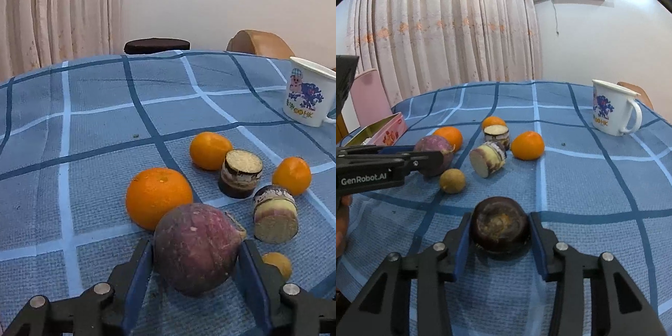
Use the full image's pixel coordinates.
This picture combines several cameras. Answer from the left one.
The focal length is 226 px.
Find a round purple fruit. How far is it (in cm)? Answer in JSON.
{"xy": [196, 250], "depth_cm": 10.5}
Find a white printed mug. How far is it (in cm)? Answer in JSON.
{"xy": [312, 98], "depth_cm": 29.0}
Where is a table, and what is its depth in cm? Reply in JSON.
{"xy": [104, 100], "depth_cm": 30.1}
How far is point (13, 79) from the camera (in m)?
0.260
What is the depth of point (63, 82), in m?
0.287
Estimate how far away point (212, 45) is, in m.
2.133
